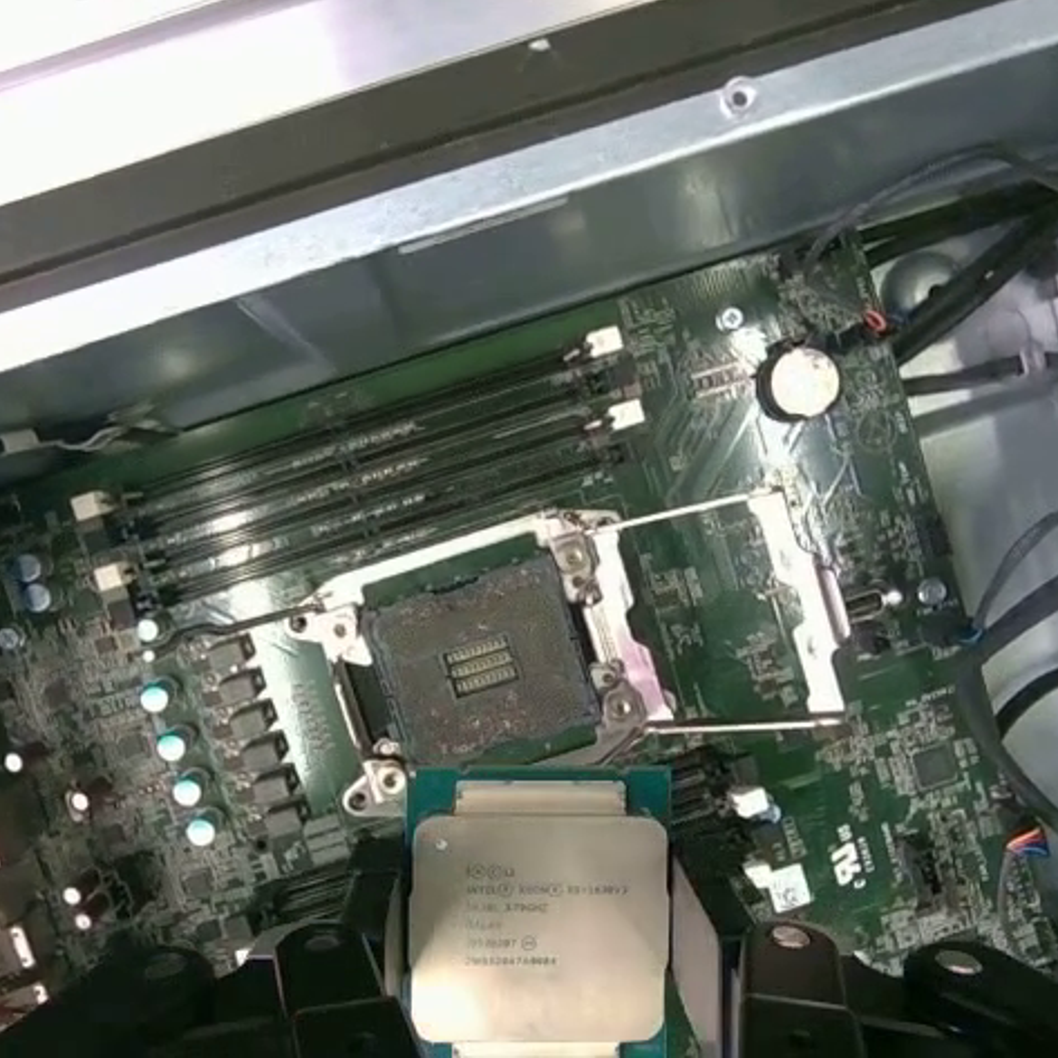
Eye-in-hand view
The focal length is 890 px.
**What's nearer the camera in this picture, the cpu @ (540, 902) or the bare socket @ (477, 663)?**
The cpu is closer.

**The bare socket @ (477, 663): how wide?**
6.2 centimetres

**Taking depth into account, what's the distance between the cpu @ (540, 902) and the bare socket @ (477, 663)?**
Somewhere around 12.1 centimetres.

